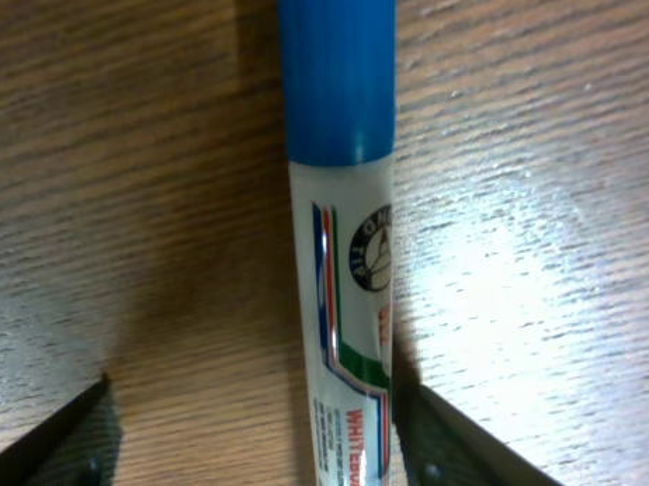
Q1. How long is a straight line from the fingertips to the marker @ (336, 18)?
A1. about 2.9 in

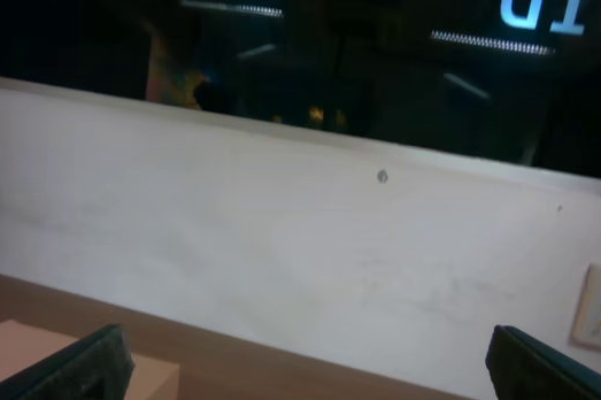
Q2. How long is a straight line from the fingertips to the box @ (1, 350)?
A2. about 15.4 in

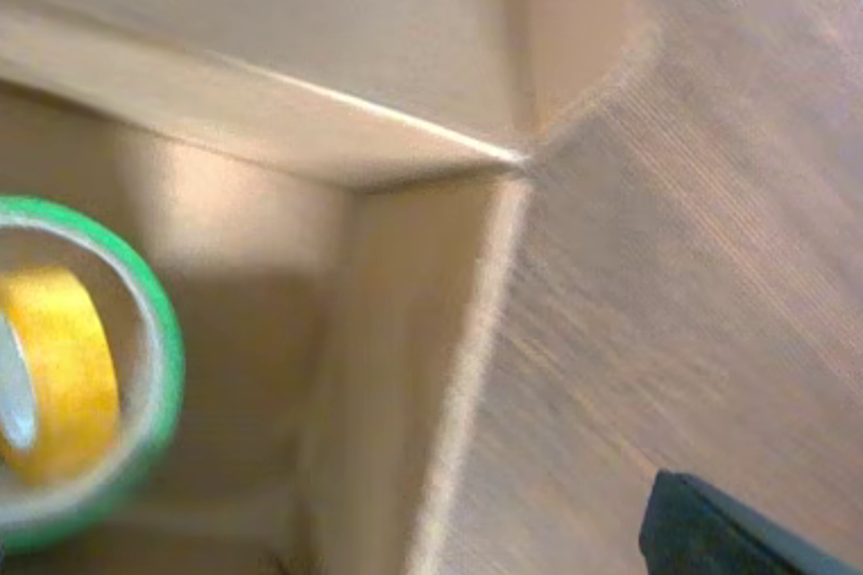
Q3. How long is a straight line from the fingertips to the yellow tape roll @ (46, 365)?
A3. about 5.1 in

